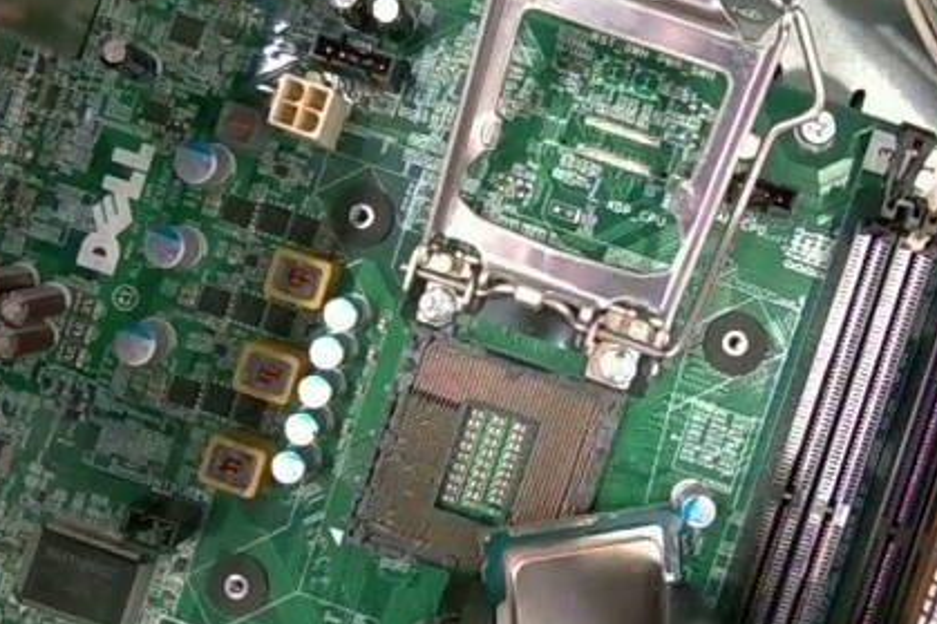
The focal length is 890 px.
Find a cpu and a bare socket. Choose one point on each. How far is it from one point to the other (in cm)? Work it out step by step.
Cpu: at (584, 620), depth ≈ 15.8 cm
Bare socket: at (464, 464), depth ≈ 16.9 cm
Difference across the image ≈ 3.4 cm
Depth difference = 16.9 - 15.8 = 1.1 cm
Straight-line distance = √(difference across the image² + depth difference²) = √(3.4² + 1.1²) = 3.6 cm
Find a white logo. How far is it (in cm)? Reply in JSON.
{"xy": [119, 213], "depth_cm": 17.2}
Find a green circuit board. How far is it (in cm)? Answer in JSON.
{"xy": [721, 352], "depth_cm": 17.0}
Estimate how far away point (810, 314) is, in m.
0.170
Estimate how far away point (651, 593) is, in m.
0.159
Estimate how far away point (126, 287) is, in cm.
17.2
